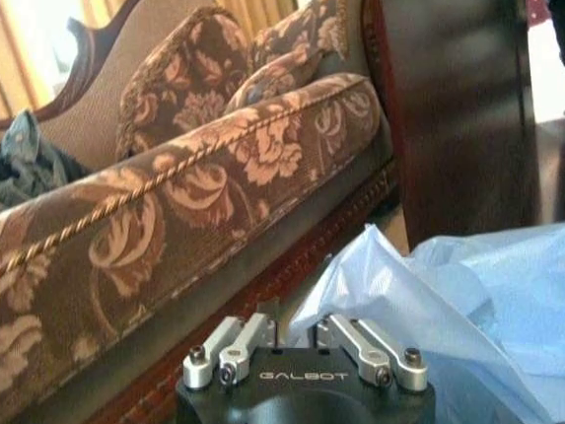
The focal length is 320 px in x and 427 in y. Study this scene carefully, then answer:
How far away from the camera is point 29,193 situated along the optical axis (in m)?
0.853

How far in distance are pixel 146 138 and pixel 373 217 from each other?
896mm

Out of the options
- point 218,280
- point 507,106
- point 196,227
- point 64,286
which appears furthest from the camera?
point 507,106

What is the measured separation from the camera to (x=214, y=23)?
4.931 ft

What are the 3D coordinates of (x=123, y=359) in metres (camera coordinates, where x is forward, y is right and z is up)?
(0.605, -0.302, -0.210)

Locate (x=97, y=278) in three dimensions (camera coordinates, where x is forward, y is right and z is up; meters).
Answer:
(0.522, -0.306, -0.082)

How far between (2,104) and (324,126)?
179.6 centimetres

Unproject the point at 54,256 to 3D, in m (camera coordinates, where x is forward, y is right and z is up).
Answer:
(0.493, -0.356, -0.052)

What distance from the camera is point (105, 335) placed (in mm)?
521

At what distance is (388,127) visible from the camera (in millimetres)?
1227

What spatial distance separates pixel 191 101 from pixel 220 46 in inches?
11.72

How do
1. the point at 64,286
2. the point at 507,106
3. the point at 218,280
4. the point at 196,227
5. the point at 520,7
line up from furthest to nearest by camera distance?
the point at 520,7, the point at 507,106, the point at 218,280, the point at 196,227, the point at 64,286

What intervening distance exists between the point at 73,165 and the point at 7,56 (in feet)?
3.761

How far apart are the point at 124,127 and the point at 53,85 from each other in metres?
1.003

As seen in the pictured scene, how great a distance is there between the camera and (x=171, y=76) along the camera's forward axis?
51.88 inches

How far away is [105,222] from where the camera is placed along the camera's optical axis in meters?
0.543

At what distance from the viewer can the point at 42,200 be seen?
1.742ft

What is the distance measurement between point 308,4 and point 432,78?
2.689 feet

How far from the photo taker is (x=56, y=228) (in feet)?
1.662

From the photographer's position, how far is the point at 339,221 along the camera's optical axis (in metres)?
1.048

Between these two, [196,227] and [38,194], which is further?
[38,194]

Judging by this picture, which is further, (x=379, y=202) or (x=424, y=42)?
(x=379, y=202)
